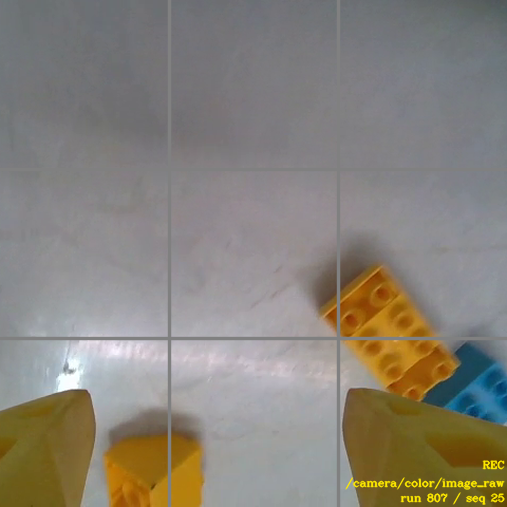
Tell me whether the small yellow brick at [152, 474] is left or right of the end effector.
Left.
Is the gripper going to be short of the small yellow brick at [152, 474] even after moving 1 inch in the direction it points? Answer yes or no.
Yes.
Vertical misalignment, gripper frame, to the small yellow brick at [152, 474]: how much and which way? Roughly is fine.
Down by 3 inches.
